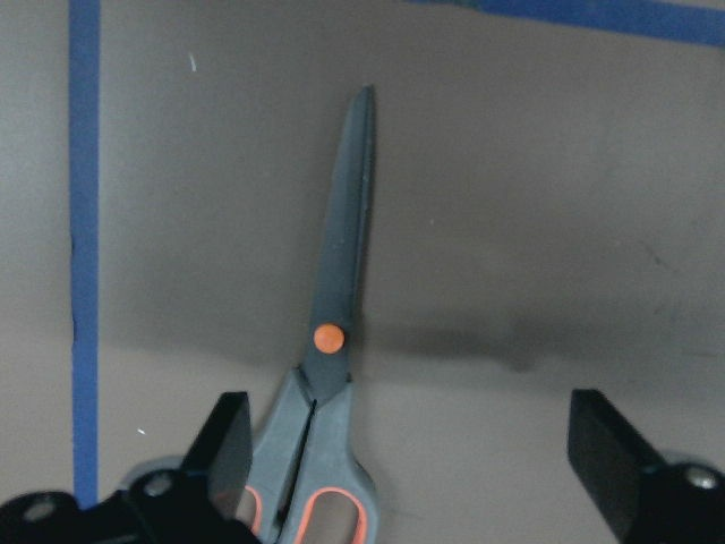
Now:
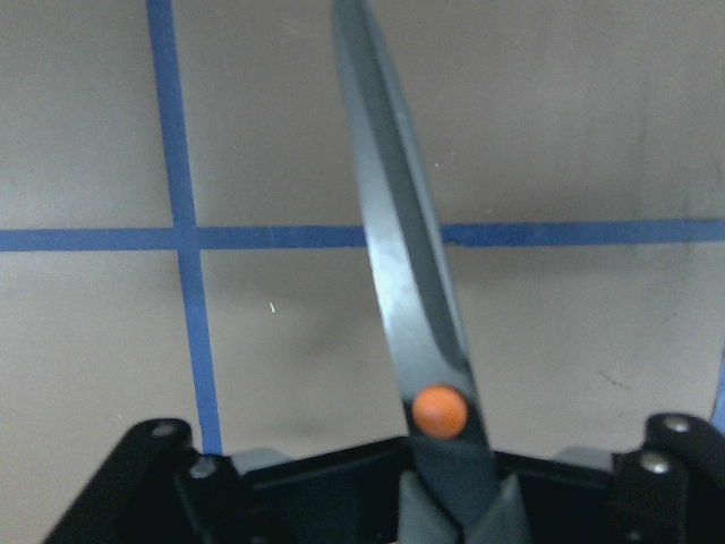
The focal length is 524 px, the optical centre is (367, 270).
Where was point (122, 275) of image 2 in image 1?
out of view
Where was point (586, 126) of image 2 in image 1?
out of view
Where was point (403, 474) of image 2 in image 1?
moved
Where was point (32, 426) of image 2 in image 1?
out of view
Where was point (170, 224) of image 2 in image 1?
out of view
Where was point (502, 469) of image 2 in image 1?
on the gripper
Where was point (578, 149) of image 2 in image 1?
out of view
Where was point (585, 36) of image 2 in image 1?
out of view
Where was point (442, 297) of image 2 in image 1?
moved
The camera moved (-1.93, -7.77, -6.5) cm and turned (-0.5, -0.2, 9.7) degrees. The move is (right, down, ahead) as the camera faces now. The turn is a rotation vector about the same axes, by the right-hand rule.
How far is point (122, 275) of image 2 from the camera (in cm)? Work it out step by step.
Same point in image 1: out of view, so can't triangulate
Depth ≈ 22.5 cm
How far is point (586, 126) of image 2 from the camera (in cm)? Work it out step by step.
Same point in image 1: out of view, so can't triangulate
Depth ≈ 20.5 cm
